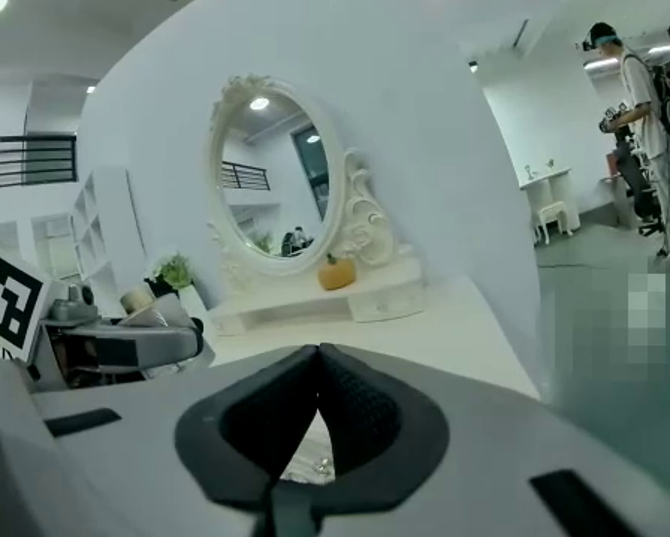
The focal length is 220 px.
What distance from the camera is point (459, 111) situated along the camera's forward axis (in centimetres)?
45.8

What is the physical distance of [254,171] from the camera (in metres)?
0.716

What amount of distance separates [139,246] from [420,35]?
1835 millimetres

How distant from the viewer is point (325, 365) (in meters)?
0.105

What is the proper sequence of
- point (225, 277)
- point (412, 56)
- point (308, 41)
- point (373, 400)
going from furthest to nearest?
point (225, 277), point (308, 41), point (412, 56), point (373, 400)

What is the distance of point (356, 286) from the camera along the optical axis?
0.546 metres

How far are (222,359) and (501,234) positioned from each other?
0.816 metres

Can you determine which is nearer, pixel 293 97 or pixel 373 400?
pixel 373 400

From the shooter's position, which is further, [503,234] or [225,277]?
[225,277]

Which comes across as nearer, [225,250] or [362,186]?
[362,186]

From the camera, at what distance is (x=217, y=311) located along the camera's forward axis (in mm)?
731

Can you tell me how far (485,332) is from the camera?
1.165 feet

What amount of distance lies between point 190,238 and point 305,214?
68.7cm

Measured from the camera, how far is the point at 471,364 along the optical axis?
305 millimetres

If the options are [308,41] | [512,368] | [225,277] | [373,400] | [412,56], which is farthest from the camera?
[225,277]

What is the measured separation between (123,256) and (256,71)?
53.11 inches

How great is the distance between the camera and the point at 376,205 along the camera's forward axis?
56.9 centimetres

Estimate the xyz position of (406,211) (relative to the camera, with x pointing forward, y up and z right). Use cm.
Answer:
(58.2, 15.0, 19.3)

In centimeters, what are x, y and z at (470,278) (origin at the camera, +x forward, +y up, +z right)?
(56.5, -3.6, 36.3)

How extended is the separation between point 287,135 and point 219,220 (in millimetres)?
400

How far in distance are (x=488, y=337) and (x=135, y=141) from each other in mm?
1966

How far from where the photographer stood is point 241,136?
2.259ft

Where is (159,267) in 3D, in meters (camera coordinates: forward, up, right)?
(0.545, -0.011, -0.498)
